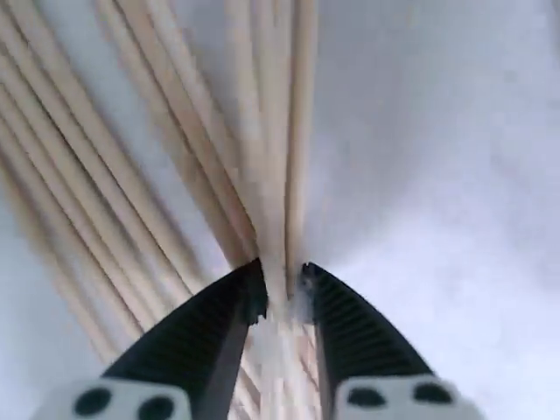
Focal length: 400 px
Given the spot at pixel (x=447, y=402) and the spot at pixel (x=473, y=214), return the one farther from the camera.
=> spot at pixel (x=473, y=214)
How much distance separates the camera from the spot at pixel (x=396, y=209) (mm)? Roughly is fine. Number only.
=> 144
How far back from the spot at pixel (x=63, y=108) is the spot at pixel (x=488, y=253) along the optical axis (mm)? Roughly is fine. Number only.
=> 22
camera to the spot at pixel (x=401, y=397) distance pls
Give it in mm. Roughly is fine. Number only.
=> 74
Depth to the spot at pixel (x=514, y=325), please. Give it in mm. Roughly is fine. Number only.
=> 162
Give the 3D distance separating the spot at pixel (x=401, y=397) and the spot at pixel (x=396, y=209). Give it in mm. Roughly is fine. Number only.
=> 81
What's the 3D distance the spot at pixel (x=63, y=108) to the spot at pixel (x=514, y=325) (mm)? Roughly is fine. Number only.
=> 186
